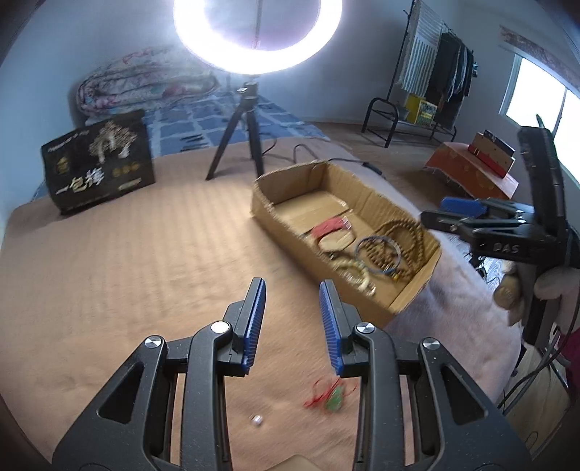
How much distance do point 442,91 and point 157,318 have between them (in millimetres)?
2476

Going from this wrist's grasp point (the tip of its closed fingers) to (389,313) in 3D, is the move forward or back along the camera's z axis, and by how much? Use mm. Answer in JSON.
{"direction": "forward", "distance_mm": 64}

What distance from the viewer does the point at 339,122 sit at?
194.8 cm

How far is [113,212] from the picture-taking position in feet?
1.004

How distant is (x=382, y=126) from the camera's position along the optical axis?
2.069 metres

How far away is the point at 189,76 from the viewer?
0.767 meters

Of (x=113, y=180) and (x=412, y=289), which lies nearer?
(x=412, y=289)

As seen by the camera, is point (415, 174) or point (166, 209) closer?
point (166, 209)

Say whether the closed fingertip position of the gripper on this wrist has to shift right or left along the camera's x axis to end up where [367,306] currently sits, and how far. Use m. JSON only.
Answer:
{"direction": "right", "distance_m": 0.079}

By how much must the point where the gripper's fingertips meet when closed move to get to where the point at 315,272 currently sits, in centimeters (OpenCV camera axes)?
(3.0, 1.7, 13.3)

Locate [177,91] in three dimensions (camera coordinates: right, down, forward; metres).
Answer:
(-0.524, -0.636, 0.794)

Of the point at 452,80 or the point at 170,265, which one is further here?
the point at 452,80

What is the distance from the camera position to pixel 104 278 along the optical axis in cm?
22.0

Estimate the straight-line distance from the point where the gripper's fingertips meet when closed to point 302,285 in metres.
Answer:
0.149

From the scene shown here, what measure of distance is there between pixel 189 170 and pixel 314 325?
0.381 meters

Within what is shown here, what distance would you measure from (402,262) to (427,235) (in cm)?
5.9

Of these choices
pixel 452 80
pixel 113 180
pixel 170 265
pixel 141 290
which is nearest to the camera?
pixel 141 290

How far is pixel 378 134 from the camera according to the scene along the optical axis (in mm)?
1875

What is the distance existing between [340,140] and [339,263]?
1522 millimetres

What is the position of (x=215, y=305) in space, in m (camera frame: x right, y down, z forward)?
(-0.087, 0.088, 0.236)

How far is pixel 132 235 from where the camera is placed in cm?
28.2

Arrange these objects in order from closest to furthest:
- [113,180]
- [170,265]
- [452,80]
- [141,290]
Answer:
[141,290] → [170,265] → [113,180] → [452,80]

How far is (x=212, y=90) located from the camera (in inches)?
35.03

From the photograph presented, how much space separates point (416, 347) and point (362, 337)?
0.023 m

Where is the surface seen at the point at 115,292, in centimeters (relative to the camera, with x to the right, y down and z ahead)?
(-22.4, 8.2, 21.2)

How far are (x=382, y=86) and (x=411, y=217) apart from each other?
7.272 ft

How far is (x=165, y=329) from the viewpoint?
201 millimetres
